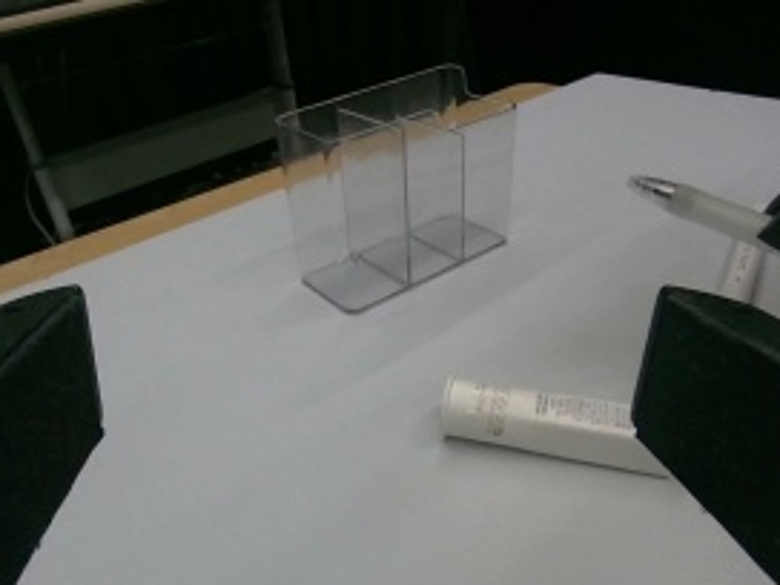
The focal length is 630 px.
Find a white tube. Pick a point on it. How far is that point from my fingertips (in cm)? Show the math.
Where the fingertips would meet: pixel (379, 355), depth ~ 11.2 cm
White tube: pixel (549, 422), depth ~ 24.3 cm
Ahead = object depth - fingertip depth = 24.3 - 11.2 = 13.1 cm
Right of the fingertips ~ 7.8 cm
Down from the fingertips ~ 2.9 cm
Total distance = sqrt(ahead**2 + right**2 + down**2) = sqrt(13.1**2 + 7.8**2 + 2.9**2) = 15.5 cm
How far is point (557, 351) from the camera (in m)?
0.308
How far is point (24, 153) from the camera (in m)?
1.649
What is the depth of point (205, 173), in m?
2.192
